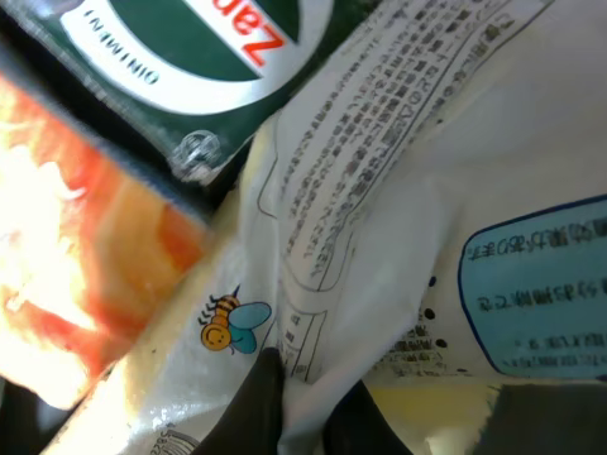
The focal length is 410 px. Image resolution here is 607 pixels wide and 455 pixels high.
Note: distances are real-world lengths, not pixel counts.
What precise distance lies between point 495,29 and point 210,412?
12.1cm

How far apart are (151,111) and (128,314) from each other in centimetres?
5.0

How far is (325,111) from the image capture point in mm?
101

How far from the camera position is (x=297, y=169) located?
0.326 feet

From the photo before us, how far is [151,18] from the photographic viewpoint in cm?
8.9

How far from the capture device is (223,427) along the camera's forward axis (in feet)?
0.207

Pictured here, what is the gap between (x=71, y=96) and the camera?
88mm

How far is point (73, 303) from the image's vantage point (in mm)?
97

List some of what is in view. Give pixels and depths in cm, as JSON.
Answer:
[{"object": "white plastic packet", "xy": [395, 190], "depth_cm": 10.1}, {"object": "dark green packet", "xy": [178, 51], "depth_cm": 9.3}, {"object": "orange packet", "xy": [14, 216], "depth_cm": 9.2}]

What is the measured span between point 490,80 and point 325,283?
66mm

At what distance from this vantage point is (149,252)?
10.0 centimetres

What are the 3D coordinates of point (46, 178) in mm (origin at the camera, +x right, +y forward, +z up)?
(-58, 91, 11)

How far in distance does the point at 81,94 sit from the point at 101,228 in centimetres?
3.0

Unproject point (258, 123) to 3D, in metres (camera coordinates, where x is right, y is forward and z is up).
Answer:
(-0.011, 0.103, 0.026)

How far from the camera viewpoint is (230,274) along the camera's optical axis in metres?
0.102
